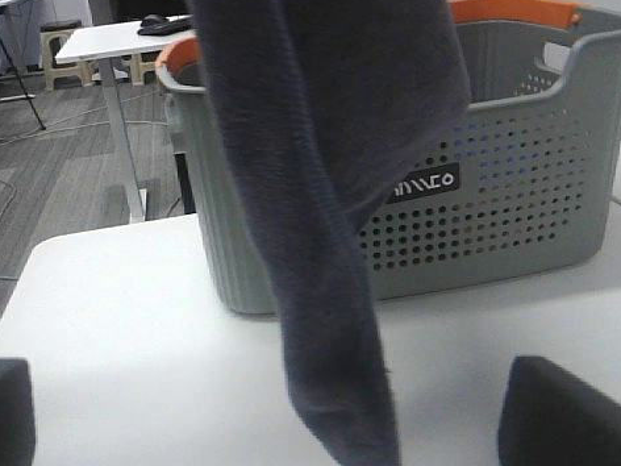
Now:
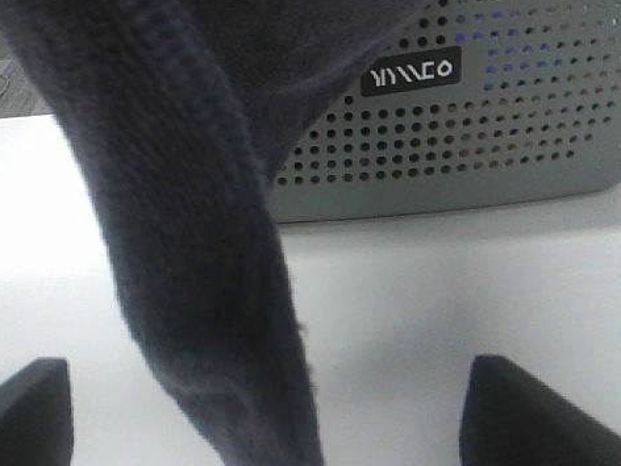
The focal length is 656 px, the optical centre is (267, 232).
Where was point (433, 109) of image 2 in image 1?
[441, 210]
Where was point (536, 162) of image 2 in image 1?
[525, 244]
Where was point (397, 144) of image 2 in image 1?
[415, 238]
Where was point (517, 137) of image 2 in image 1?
[509, 226]
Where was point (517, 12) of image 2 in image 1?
[500, 135]
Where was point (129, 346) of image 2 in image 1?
[223, 415]
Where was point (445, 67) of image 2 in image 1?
[448, 178]
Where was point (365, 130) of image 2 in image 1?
[389, 229]
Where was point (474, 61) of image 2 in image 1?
[470, 172]
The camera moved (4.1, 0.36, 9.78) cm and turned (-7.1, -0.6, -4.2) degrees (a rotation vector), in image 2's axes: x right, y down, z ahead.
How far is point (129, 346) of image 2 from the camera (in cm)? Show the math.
Match in image 1: (223, 415)
Lens distortion: small
Without the rotation = (223, 415) rotated by (7.1, 0.6, 4.2) degrees = (221, 327)
Disparity in x = 221 − 129 = 92 px
Pixels from centre = 221 − 267 = -46 px
Depth = (focal length × move right − pixels from centre × move ahead) / disparity = (656 × 4.1 − (-46) × 9.78) / 92 = (2689.6 − (-449.88)) / 92 = 3139.48 / 92 = 34.1 cm
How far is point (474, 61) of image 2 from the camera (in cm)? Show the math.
Match in image 1: (470, 172)
Lens distortion: small
Without the rotation = (470, 172) rotated by (7.1, 0.6, 4.2) degrees = (488, 104)
Disparity in y = 104 − 61 = 43 px
Pixels from centre = 104 − 232 = -128 px
Depth = (focal length × move down − pixels from centre × move ahead) / disparity = (656 × 0.36 − (-128) × 9.78) / 43 = (236.16 − (-1251.84)) / 43 = 1488 / 43 = 34.6 cm
